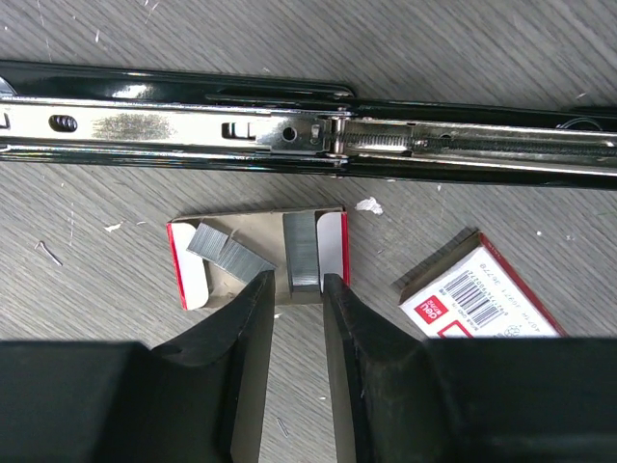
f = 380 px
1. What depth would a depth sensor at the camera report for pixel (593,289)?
approx. 155mm
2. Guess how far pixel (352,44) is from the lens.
approx. 130mm
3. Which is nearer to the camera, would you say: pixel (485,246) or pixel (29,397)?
pixel (29,397)
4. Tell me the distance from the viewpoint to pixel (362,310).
approx. 102mm
